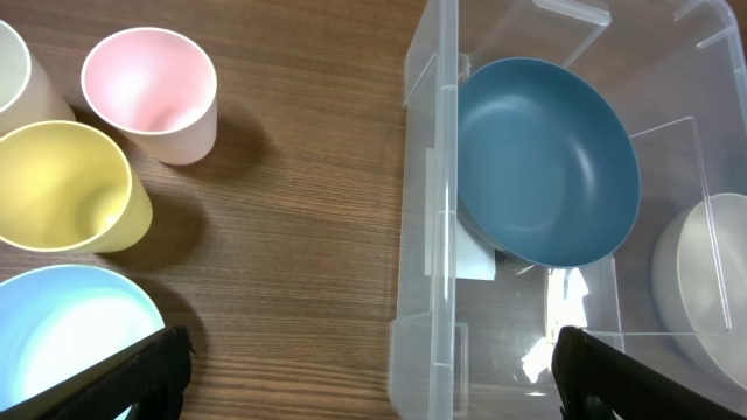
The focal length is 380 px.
Question: Does reaching the container at column 655, row 50 mean moving the hand left or right? Answer in a sentence.
Answer: Aligning the TCP with the container at column 655, row 50 requires a shift to the right.

Question: Give the two-axis move, ignoring depth, that centers the gripper on the pink cup at column 148, row 79. Measure in inches. Answer in a sentence.
Answer: The planar move that aligns the end effector with the pink cup at column 148, row 79 is 6.5 in left and 1.5 in up.

Question: State whether the yellow cup at column 76, row 209 appears left or right of the gripper. Answer in a sentence.
Answer: Relative to my fingers, the yellow cup at column 76, row 209 is on my left.

Question: As viewed from the wrist camera, by how much is the container at column 655, row 50 above or below the gripper's line? Measure in inches. Answer in a sentence.
Answer: The gripper's vertical error to the container at column 655, row 50, expressed in its own frame, is 2.0 in up.

Question: How far apart are the fingertips and the white bowl at column 693, row 305? Measure in inches. Answer in a sentence.
Answer: The white bowl at column 693, row 305 is located 14.0 in from the end effector's fingertips.

Question: Advance the TCP 5.6 in along its approach direction: would it remain short of the pink cup at column 148, row 79?
Answer: Yes.

Question: How far is the container at column 655, row 50 in front of your fingers, counting only the direction they point? Measure in inches. Answer in a sentence.
Answer: Along where the gripper points, the separation between its tips and the container at column 655, row 50 is 12.9 in.

